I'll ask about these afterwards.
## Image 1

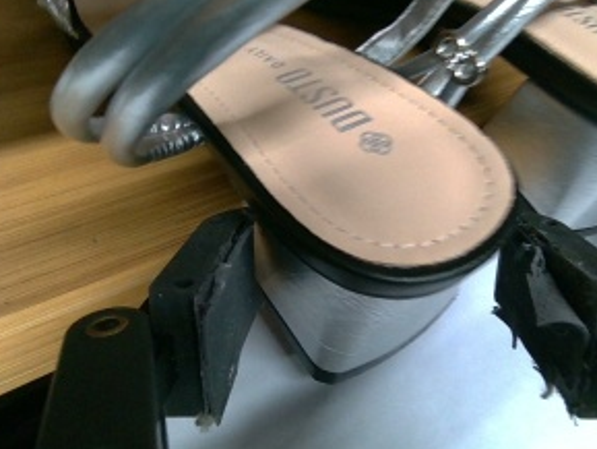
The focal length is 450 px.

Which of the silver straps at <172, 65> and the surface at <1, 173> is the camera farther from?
My answer is the surface at <1, 173>.
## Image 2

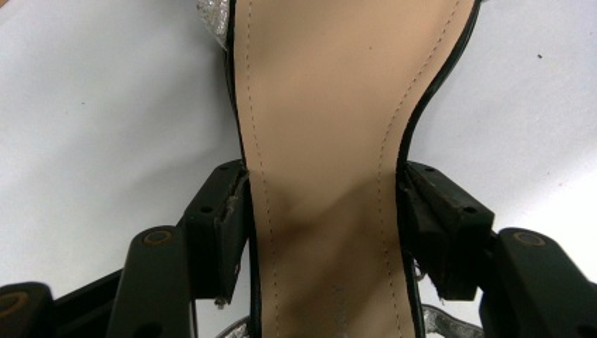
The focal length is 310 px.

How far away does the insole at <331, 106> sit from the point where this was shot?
About 86 mm.
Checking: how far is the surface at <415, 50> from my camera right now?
Depth: 84 mm.
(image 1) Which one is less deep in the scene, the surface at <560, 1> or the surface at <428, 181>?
The surface at <428, 181> is nearer.
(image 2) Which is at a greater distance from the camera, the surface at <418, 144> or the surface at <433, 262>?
Probably the surface at <418, 144>.
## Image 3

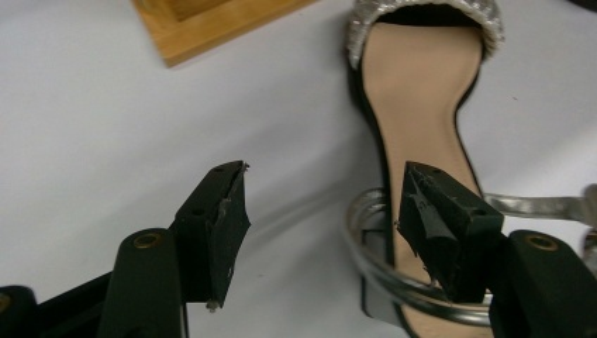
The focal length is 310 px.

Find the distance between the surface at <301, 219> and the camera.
Somewhere near 183 mm.
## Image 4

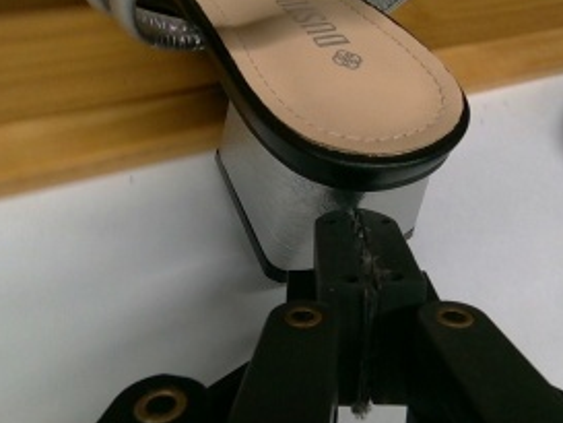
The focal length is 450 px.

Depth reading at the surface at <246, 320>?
I'd estimate 132 mm.
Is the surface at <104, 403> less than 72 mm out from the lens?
no
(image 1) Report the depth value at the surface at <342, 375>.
Looks like 99 mm.
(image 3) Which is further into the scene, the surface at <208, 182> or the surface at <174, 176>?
The surface at <174, 176> is more distant.
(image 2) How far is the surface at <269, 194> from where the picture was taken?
Roughly 89 mm from the viewpoint.
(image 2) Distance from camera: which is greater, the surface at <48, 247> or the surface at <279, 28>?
That's the surface at <48, 247>.
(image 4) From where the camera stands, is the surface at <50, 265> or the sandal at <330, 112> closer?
The sandal at <330, 112> sits closer.
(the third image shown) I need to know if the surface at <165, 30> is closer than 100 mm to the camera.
no
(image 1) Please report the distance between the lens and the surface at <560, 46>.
It's 122 mm away.
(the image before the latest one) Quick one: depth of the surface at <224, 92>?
It's 197 mm away.
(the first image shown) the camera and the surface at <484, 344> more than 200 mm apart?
no
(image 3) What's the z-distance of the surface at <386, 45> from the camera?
Depth: 196 mm.
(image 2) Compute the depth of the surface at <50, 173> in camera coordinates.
122 mm, roughly.
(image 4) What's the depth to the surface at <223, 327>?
The surface at <223, 327> sits about 131 mm away.
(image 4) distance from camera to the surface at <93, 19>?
Depth: 184 mm.
